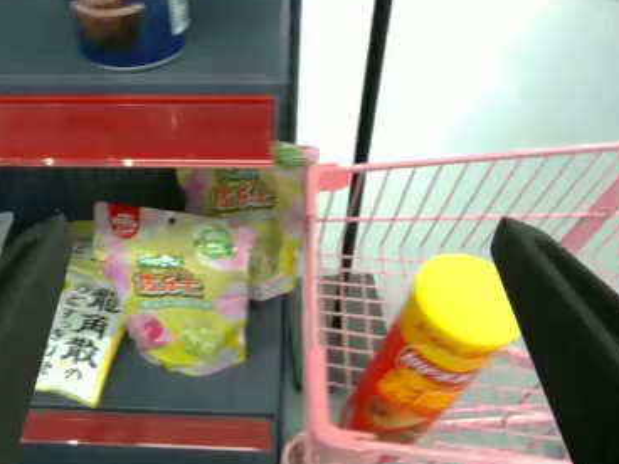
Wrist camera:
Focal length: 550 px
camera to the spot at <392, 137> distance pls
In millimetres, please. It's roughly 1932 millimetres from the lens.
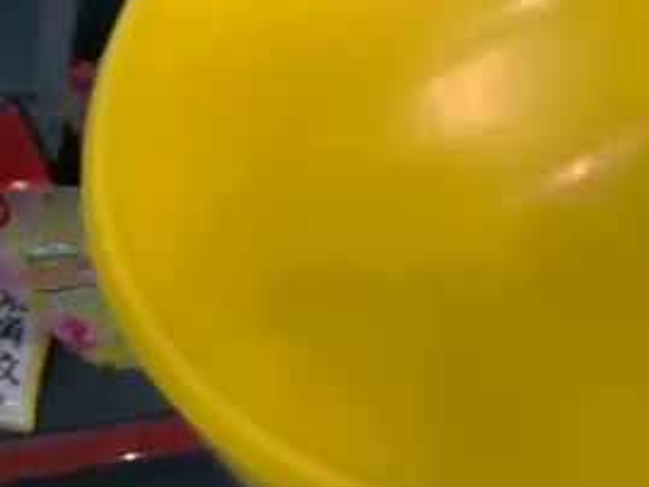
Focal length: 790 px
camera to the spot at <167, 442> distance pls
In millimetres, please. It's roughly 804 millimetres from the lens.
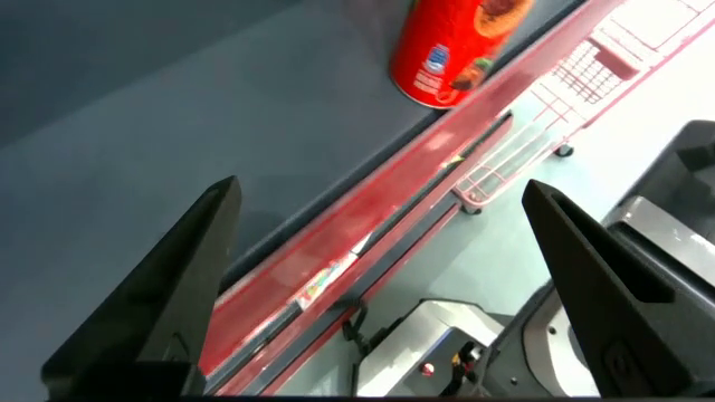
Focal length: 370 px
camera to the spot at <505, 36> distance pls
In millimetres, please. It's roughly 217 millimetres from the lens.
